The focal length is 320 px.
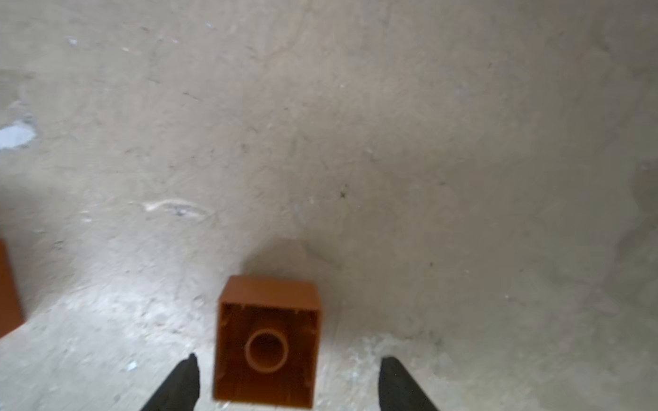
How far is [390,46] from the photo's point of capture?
0.113 meters

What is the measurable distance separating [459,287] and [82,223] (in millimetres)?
142

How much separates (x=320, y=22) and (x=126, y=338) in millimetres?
130

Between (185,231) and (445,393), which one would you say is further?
(445,393)

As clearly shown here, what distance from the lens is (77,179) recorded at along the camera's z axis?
10.3 cm

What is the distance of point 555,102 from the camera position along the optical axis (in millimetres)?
123

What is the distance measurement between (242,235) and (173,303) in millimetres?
36

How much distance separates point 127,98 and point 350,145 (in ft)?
0.264

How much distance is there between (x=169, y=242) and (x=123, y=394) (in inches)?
2.38

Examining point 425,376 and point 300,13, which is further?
point 425,376

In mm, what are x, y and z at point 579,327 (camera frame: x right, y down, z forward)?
(94, 43, 137)

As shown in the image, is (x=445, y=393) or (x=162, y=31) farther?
(x=445, y=393)

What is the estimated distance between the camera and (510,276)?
0.427 feet

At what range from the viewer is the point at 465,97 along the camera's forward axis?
0.119 m

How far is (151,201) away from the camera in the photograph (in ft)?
0.353

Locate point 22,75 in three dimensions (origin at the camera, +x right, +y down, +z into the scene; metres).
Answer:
(-0.107, -0.042, 0.096)

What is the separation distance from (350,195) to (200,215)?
55 millimetres

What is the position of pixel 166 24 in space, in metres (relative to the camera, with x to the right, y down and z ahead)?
(-0.056, -0.058, 0.101)

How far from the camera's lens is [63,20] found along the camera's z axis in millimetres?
96

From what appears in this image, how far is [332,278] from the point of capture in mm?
121

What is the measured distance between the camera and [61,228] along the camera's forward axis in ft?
0.342
